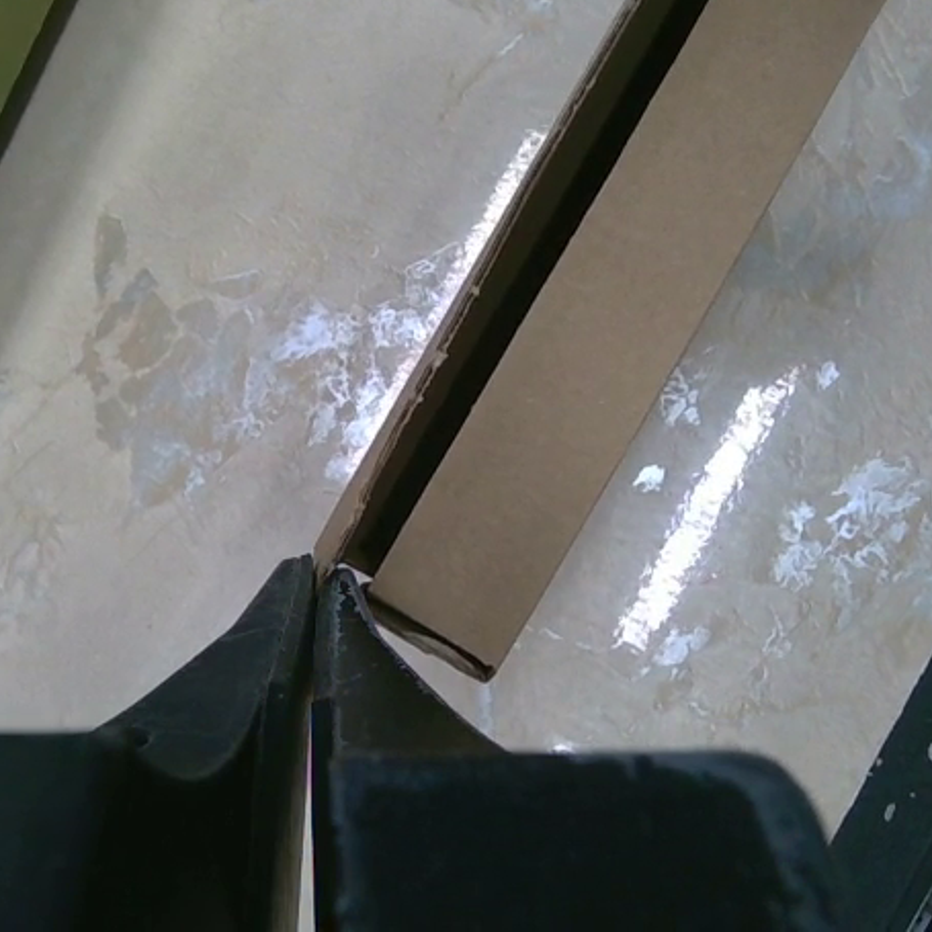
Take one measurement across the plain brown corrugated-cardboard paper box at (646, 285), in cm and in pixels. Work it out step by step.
Real size ≈ 2.8 cm
Edge pixels: (568, 240), (701, 317)
Apparent size = √((701 - 568)² + (317 - 240)²) = 154 px
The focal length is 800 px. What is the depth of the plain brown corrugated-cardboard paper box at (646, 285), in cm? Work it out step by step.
Distance = focal length · real size / apparent size = 800 · 2.8 / 154 = 14.5 cm
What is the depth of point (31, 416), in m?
0.31
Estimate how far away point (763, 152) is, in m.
0.14
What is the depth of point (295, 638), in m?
0.10
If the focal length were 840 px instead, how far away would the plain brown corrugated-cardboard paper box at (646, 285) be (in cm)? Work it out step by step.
Distance = focal length · real size / apparent size = 840 · 2.8 / 154 = 15.3 cm
